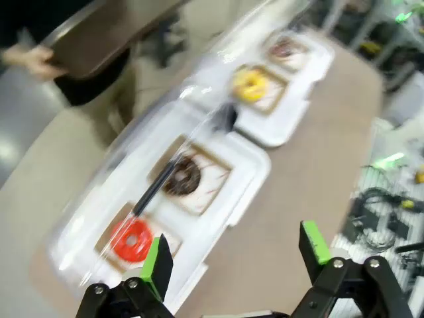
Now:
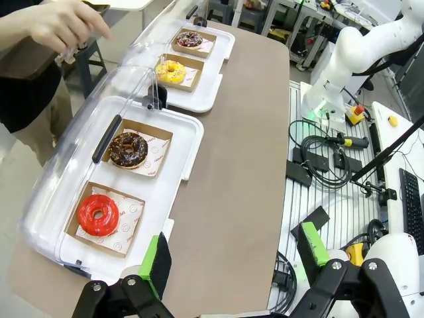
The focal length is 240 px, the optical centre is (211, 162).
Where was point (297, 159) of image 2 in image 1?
[354, 212]
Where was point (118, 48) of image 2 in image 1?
[200, 20]
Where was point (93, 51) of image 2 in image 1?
[173, 21]
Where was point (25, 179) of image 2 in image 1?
[76, 135]
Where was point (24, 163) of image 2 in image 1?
[78, 118]
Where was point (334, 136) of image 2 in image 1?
[399, 193]
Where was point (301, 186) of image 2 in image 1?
[347, 242]
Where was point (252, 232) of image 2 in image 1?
[281, 294]
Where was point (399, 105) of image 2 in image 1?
out of view
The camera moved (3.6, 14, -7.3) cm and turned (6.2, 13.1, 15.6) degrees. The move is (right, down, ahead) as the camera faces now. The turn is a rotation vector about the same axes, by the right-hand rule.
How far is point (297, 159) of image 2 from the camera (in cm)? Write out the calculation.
In image 1: (354, 212)
Lens distortion: too large to triangulate
Depth by eye: about 82.4 cm
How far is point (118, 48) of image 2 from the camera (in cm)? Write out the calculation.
In image 1: (200, 20)
Lens distortion: too large to triangulate
Depth by eye: about 208.7 cm
